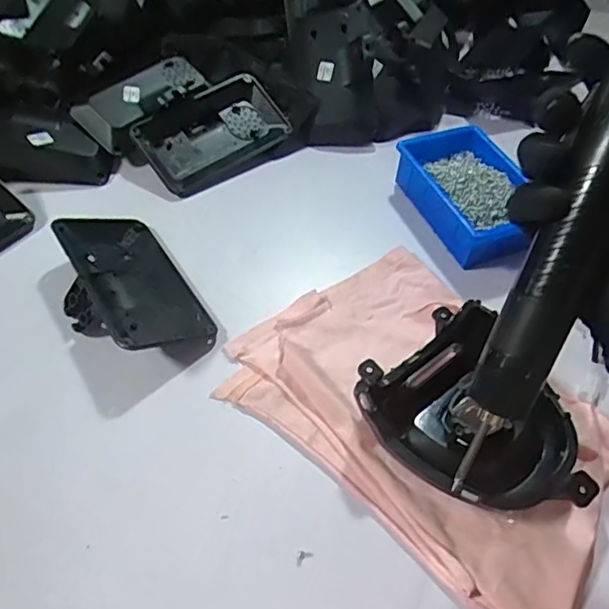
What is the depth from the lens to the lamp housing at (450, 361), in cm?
39.1
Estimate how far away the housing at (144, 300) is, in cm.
46.3
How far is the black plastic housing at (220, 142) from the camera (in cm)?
60.7
